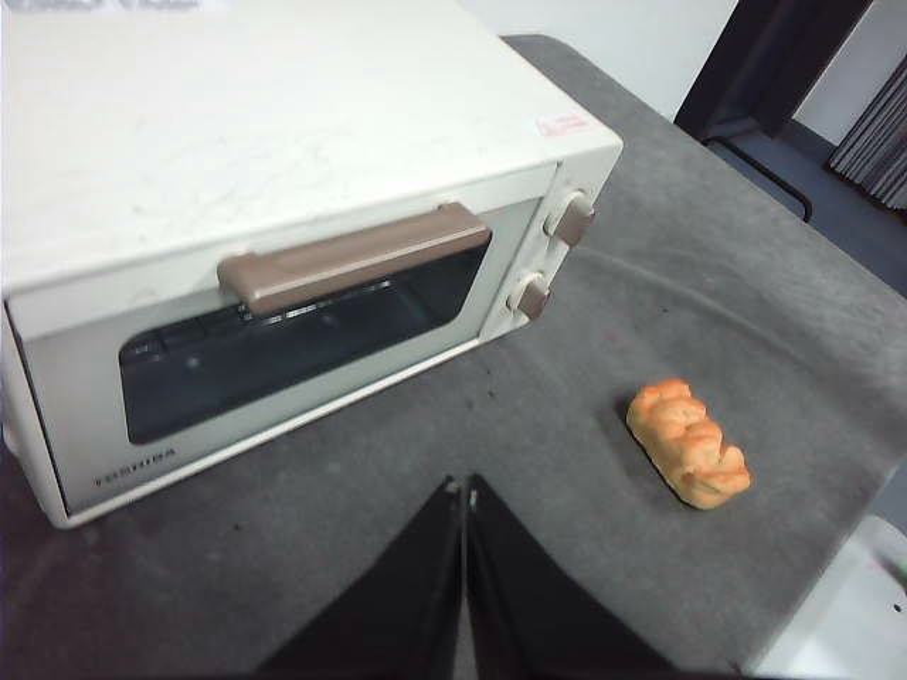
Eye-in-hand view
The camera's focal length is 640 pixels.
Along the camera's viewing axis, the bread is 490 mm out.
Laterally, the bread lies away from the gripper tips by 170 mm to the right.
